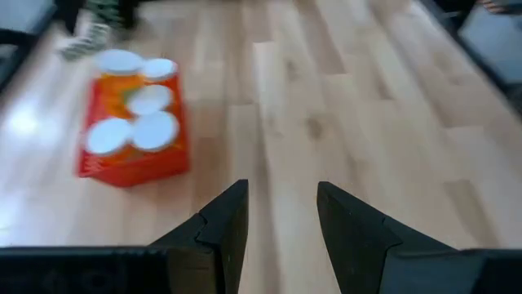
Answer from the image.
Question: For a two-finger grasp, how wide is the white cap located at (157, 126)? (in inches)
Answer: It measures about 1.7 inches.

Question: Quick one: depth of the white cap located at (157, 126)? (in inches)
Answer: 10.4 inches.

